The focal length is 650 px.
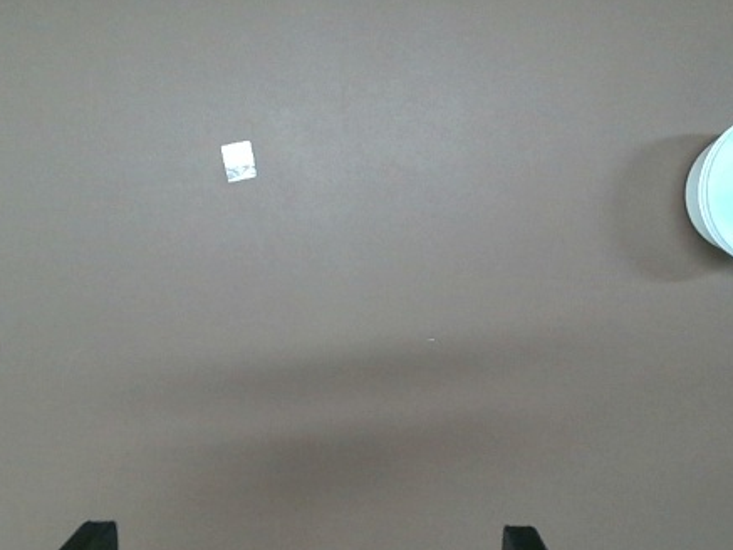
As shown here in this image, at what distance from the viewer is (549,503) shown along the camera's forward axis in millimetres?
572

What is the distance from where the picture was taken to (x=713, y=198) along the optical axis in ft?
1.787

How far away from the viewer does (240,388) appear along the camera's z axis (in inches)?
21.86

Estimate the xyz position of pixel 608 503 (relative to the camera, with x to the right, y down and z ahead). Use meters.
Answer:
(0.214, 0.204, 0.574)

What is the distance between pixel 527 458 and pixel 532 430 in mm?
26

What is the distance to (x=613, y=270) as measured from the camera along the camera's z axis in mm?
551

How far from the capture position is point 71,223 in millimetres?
537

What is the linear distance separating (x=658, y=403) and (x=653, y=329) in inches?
2.60

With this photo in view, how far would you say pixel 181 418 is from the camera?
55.7cm

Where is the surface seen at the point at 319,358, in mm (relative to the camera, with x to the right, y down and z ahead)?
(-40, 71, 554)

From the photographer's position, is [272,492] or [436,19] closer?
[436,19]

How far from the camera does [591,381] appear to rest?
0.562 meters

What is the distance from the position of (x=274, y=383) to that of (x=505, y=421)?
0.203 m

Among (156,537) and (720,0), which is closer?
(720,0)

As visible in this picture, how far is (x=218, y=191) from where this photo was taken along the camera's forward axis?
0.537m

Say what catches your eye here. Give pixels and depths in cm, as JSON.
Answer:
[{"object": "small white square scrap", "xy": [240, 161], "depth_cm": 53.5}]

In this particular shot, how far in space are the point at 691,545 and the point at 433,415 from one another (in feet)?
0.871
